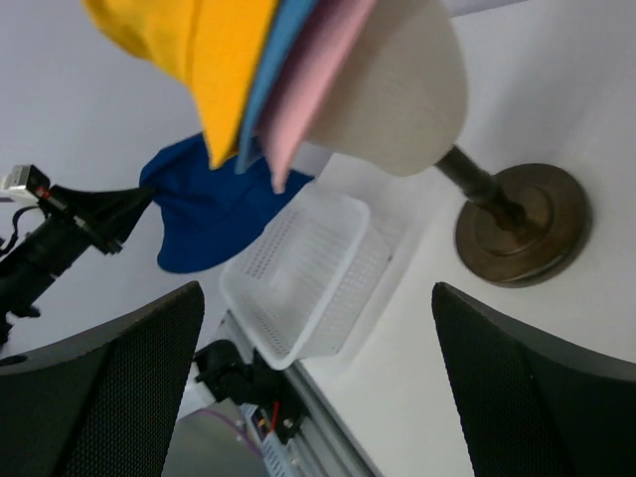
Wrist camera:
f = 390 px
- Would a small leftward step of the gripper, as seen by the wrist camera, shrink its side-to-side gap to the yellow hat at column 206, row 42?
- Yes
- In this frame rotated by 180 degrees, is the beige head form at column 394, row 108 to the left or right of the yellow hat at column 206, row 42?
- Left
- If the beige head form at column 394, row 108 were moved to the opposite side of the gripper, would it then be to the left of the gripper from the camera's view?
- Yes
